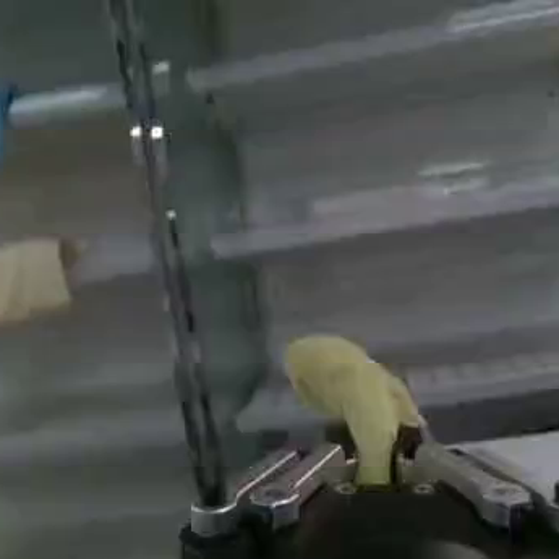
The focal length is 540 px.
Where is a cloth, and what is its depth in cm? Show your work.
Location: (18, 269)
Opposite edges: (13, 243), (29, 318)
Apparent size = √((29 - 13)² + (318 - 243)²) = 77 px
True size ≈ 15.5 cm
Distance from the camera = focal length · true size / apparent size = 540 · 15.5 / 77 = 108.7 cm
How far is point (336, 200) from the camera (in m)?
1.420
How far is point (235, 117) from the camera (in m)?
1.344
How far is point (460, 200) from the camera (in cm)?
103.2
